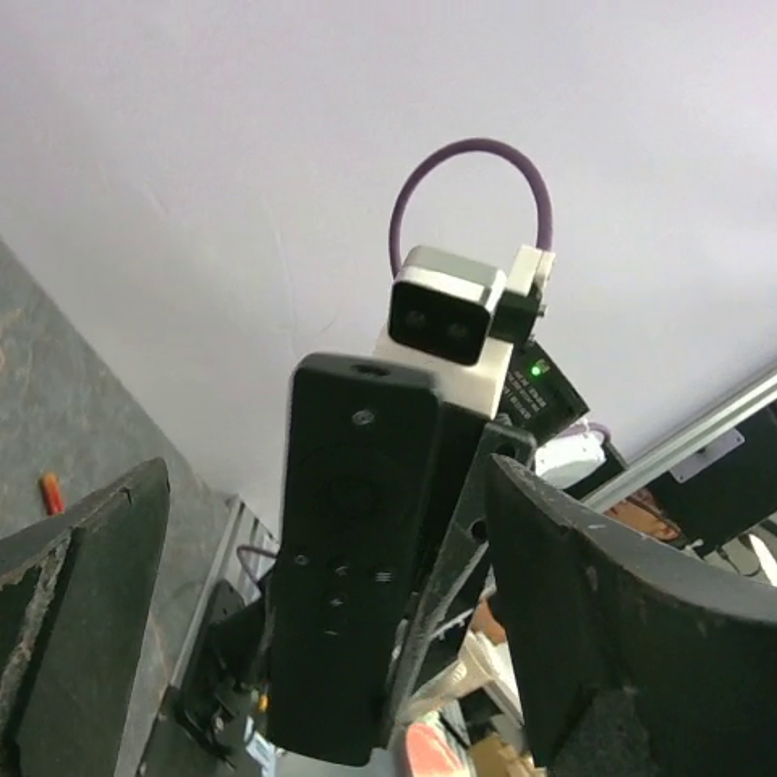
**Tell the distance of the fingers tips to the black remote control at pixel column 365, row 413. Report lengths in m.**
approx 0.018 m

